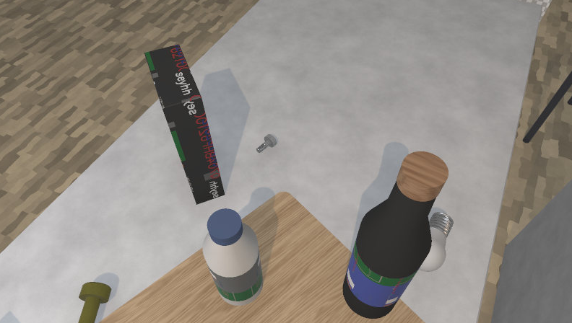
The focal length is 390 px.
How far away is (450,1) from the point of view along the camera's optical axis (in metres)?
0.81

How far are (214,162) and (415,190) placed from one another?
269 millimetres

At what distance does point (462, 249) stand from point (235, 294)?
10.82 inches

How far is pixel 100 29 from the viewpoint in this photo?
229.8cm

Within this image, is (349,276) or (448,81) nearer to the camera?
(349,276)

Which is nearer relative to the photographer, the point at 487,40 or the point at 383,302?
the point at 383,302

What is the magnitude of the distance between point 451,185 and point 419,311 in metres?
0.18

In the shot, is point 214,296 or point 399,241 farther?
point 214,296

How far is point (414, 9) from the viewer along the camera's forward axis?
795mm

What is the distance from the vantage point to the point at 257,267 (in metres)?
0.39

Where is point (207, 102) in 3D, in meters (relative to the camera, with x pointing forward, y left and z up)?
(0.635, 0.128, 0.097)

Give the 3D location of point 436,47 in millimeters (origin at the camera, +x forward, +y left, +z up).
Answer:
(718, -275, 210)

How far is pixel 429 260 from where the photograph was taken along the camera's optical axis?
42.9 centimetres

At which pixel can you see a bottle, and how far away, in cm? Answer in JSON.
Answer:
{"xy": [394, 238], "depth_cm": 30.1}

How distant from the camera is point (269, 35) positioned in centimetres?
74.6

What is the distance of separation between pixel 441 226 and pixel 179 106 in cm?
32.2

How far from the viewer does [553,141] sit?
1.73 metres

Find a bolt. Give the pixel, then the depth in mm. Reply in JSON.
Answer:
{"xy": [268, 142], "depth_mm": 563}

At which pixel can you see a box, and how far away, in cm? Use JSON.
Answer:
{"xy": [186, 121], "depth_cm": 39.9}

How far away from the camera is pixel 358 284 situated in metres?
0.38
